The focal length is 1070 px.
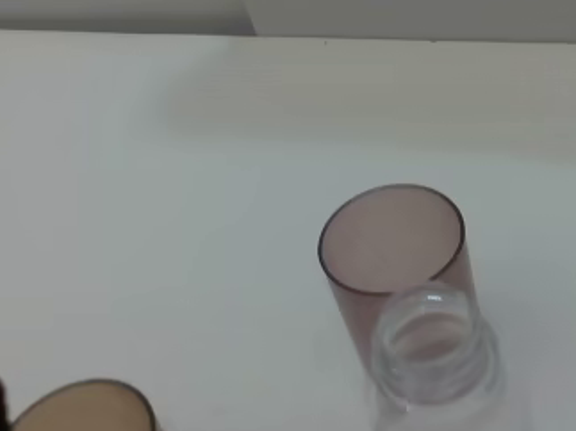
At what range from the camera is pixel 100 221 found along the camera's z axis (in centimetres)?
69.7

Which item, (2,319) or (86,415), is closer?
(86,415)

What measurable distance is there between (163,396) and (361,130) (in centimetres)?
21.5

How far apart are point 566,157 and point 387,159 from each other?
0.111 meters

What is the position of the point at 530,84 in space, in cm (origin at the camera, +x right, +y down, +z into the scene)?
(15.7, -8.5, 68.1)

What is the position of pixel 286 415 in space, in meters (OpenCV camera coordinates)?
(0.000, 0.102, 0.557)

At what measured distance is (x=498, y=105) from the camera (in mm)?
675

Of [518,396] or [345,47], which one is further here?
[345,47]

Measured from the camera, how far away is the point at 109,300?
25.50 inches

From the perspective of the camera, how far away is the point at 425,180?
0.646 metres

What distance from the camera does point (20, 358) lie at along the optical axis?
63.4cm

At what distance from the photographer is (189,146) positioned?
0.725 metres

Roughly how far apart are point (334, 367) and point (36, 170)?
28.8cm

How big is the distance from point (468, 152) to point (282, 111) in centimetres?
14.0

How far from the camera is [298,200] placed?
2.179 ft

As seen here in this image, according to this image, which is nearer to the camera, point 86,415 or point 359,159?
point 86,415

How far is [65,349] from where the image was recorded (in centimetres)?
63.0
